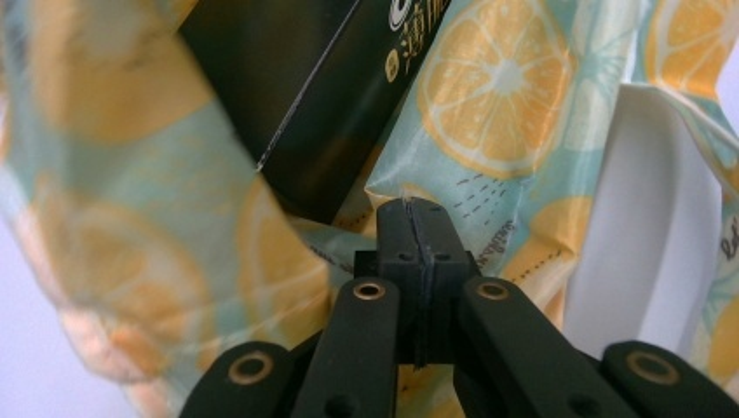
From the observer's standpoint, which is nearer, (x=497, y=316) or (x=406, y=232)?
(x=497, y=316)

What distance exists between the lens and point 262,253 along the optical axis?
0.09 meters

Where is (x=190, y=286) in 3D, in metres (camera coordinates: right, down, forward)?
(-0.038, 0.016, 0.079)

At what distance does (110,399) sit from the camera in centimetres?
13.4

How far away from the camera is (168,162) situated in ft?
0.25

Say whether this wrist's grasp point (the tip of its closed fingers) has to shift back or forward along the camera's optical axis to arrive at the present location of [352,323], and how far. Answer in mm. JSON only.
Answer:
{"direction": "back", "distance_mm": 49}

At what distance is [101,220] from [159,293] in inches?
0.71

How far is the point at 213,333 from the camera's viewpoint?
0.08m

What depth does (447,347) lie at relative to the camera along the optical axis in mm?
83

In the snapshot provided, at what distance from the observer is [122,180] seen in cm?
7.4

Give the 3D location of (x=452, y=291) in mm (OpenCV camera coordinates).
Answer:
(17, 18, 80)

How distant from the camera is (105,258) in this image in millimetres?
74

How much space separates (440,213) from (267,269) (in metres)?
0.05

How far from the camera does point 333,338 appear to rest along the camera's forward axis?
0.06m

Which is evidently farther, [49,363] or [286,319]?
[49,363]

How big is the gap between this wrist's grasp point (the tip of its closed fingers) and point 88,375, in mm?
129

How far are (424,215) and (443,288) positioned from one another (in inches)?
0.97

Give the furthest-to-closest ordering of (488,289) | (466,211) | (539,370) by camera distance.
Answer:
(466,211) > (488,289) > (539,370)

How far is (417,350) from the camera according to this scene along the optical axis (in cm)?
8.4

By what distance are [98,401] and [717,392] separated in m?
0.17

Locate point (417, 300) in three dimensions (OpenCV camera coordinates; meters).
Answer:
(0.010, 0.020, 0.082)

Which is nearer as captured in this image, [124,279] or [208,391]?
[208,391]

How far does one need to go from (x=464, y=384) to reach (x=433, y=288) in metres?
0.02

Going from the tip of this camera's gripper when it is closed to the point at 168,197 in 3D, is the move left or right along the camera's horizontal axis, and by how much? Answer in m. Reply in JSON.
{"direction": "left", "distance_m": 0.050}

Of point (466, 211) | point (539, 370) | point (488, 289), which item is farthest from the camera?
point (466, 211)

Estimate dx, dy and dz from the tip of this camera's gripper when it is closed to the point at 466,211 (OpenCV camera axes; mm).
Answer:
(24, -7, 18)
